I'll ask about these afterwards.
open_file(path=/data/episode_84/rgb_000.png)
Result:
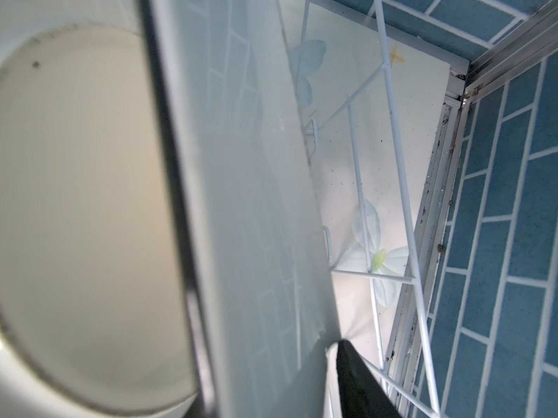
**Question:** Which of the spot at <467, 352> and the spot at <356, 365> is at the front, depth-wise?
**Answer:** the spot at <356, 365>

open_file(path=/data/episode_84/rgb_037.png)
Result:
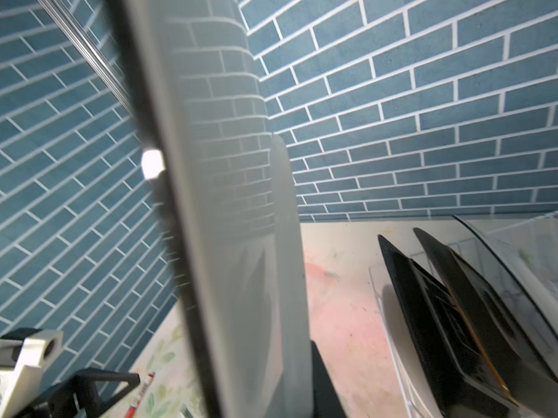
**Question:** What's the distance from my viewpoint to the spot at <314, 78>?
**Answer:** 512 mm

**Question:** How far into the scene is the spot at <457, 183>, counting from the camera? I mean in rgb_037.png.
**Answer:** 520 mm

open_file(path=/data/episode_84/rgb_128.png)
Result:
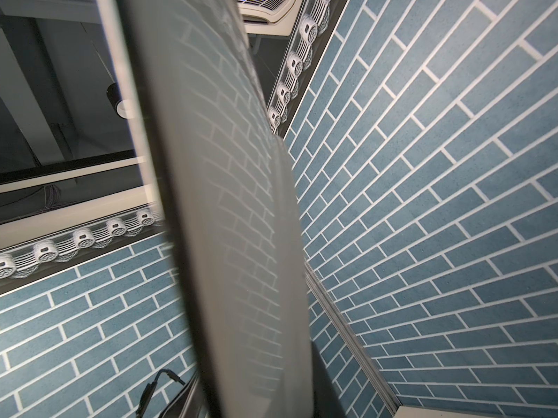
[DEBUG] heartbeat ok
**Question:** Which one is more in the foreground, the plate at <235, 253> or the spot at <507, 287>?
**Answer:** the plate at <235, 253>

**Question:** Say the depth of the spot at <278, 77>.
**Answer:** 690 mm

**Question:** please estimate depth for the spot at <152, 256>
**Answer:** 712 mm

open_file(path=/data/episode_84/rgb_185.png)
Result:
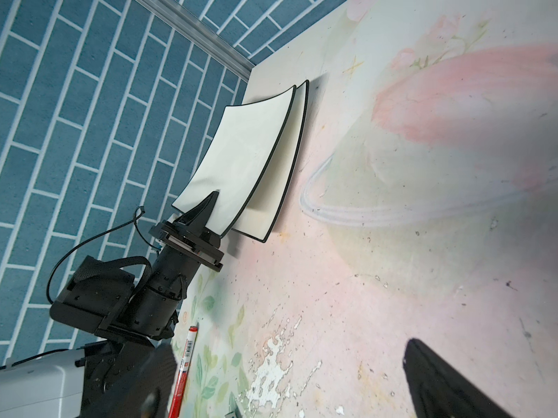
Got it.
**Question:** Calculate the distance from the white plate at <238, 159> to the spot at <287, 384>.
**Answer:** 298 mm

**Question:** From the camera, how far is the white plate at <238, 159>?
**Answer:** 387 mm

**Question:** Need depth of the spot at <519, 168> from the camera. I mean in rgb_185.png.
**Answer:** 151 mm

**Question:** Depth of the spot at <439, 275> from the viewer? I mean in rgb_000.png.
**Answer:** 322 mm

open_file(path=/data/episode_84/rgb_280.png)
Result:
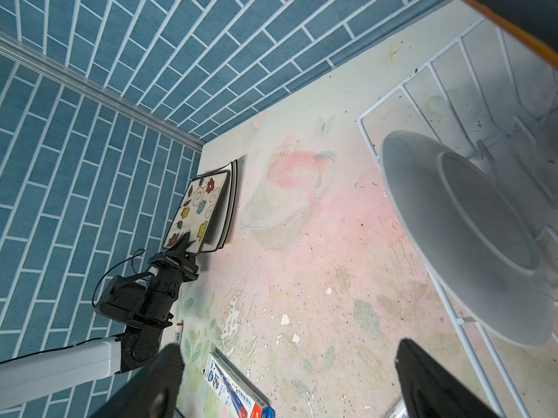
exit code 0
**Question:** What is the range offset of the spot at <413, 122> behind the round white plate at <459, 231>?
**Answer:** 188 mm

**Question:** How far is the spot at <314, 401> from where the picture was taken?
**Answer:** 325 mm

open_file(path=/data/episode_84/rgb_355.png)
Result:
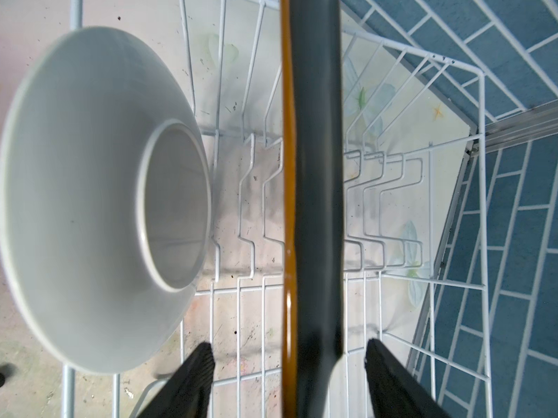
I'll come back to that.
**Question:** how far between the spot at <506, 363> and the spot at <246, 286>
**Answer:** 348 mm

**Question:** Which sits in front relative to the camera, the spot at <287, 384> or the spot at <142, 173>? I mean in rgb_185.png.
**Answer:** the spot at <287, 384>

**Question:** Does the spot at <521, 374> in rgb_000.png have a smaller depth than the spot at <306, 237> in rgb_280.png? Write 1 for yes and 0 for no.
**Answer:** 1

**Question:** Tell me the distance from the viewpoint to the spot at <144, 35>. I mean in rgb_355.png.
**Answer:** 249 mm

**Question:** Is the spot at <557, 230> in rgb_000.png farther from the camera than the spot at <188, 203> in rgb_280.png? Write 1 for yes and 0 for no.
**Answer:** 0

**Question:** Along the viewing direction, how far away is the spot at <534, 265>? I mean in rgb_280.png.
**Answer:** 160 mm

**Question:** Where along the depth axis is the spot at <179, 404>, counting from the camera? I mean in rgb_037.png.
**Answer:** 545 mm

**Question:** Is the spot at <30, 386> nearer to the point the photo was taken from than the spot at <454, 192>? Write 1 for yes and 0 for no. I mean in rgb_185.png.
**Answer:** 0

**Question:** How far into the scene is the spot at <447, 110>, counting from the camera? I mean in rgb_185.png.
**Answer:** 198 mm

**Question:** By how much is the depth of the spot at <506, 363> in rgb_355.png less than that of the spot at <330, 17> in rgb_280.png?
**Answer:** 135 mm

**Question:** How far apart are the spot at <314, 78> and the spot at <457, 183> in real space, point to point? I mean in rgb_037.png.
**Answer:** 383 mm

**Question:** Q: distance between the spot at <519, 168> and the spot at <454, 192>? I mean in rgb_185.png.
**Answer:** 38 mm

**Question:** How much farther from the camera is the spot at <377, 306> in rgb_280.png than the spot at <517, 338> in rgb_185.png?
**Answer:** 172 mm

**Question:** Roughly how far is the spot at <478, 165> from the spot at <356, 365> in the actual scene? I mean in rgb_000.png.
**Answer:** 362 mm

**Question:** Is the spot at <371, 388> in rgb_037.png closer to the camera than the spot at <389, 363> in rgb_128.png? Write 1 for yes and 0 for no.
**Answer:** 1

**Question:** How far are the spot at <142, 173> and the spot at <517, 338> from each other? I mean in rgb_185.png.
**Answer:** 598 mm

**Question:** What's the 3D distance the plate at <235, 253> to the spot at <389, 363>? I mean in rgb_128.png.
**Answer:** 867 mm

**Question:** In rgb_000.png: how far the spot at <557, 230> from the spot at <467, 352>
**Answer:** 145 mm

